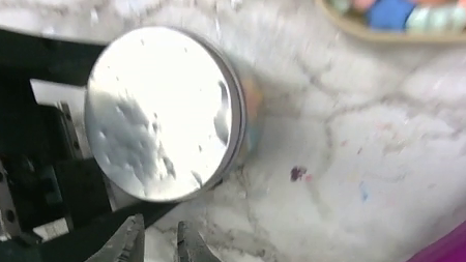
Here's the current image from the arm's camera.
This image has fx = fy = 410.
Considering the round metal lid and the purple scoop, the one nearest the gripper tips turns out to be the round metal lid.
